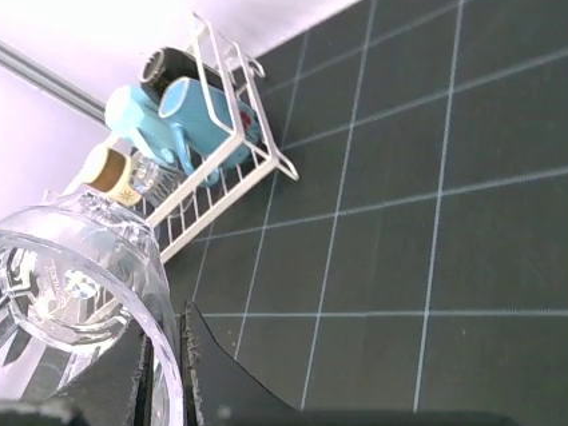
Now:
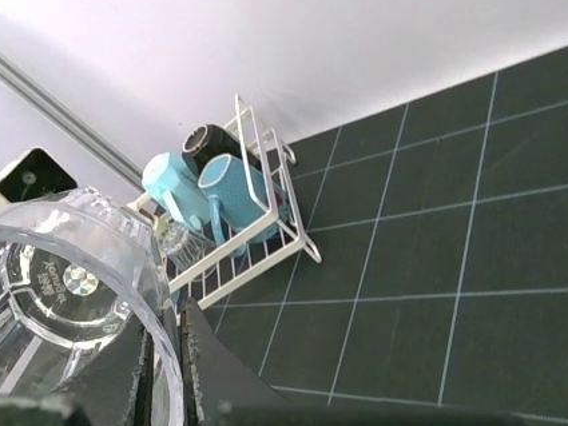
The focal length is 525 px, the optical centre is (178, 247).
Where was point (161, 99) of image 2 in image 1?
[115, 28]
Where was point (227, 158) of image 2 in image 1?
[185, 81]
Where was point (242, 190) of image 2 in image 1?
[203, 114]
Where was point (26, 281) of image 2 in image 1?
moved
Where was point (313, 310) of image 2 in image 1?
[294, 230]
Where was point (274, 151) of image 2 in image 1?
[239, 68]
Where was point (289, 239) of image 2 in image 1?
[261, 160]
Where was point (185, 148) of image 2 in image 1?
[142, 78]
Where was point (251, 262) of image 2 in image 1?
[227, 189]
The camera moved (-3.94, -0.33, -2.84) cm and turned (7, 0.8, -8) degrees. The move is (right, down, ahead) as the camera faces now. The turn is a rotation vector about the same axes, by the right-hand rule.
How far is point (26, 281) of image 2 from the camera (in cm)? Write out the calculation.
Same point in image 1: it moved, so can't triangulate
Depth by eye ≈ 18.3 cm
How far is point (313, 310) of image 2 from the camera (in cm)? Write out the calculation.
Same point in image 1: (294, 230)
Lens distortion: small
Without the rotation = (294, 230) rotated by (-7, -0.8, 8) degrees = (284, 310)
Shift in x = 284 - 313 = -29 px
Pixels from centre = 284 - 178 = 106 px
Depth = (focal length · move right - pixels from centre · move ahead) / shift = (525 · (-3.94) - 106 · (-2.84)) / (-29) = (-2068.5 - (-301.04)) / (-29) = -1767.46 / (-29) = 60.9 cm
